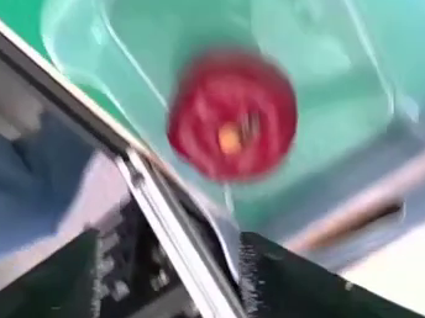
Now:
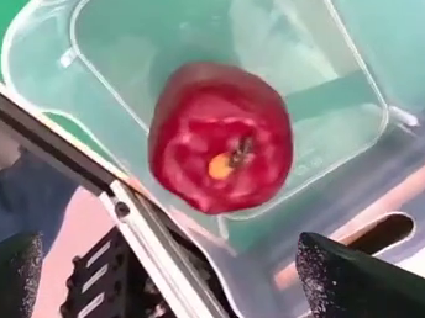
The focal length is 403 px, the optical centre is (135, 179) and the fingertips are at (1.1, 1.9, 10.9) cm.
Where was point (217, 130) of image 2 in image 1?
[229, 108]
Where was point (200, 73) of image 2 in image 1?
[219, 55]
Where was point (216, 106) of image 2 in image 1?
[230, 86]
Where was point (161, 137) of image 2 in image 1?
[179, 110]
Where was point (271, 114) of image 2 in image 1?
[279, 96]
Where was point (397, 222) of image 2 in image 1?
[391, 206]
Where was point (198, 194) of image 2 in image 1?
[208, 164]
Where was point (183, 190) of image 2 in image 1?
[195, 160]
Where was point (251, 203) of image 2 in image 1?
[255, 177]
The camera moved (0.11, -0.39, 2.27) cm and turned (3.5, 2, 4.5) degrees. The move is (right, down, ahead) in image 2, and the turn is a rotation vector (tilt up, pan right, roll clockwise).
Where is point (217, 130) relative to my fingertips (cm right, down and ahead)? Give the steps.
In image 1: (229, 108)
Lens distortion: small
With the camera's turn undone = (229, 108) rotated by (-3.5, -2, -4.5) degrees = (209, 127)
Disparity in x = 209 - 217 = -8 px, too small to triangulate
Estimated depth: about 15.4 cm
Right of the camera = (x - centre x) * depth / focal length = (217 - 135) * 15.4 / 403 = 3.1 cm
Down from the camera = (y - centre y) * depth / focal length = (130 - 179) * 15.4 / 403 = -1.9 cm
From the fingertips = (right, down, depth) - fingertips = (3.1, -1.9, 15.4) - (1.1, 1.9, 10.9) = (2.0, -3.8, 4.5) cm
Would closing now pinch that exact spot? no
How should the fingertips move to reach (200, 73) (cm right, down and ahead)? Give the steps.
In image 1: (219, 55)
Lens distortion: small
With the camera's turn undone = (219, 55) rotated by (-3.5, -2, -4.5) degrees = (194, 77)
Disparity in x = 194 - 200 = -6 px, too small to triangulate
Estimated depth: about 16.3 cm
Right of the camera = (x - centre x) * depth / focal length = (200 - 135) * 16.3 / 403 = 2.6 cm
Down from the camera = (y - centre y) * depth / focal length = (73 - 179) * 16.3 / 403 = -4.3 cm
From the fingertips = (right, down, depth) - fingertips = (2.6, -4.3, 16.3) - (1.1, 1.9, 10.9) = (1.5, -6.2, 5.4) cm
Would closing now pinch that exact spot? no
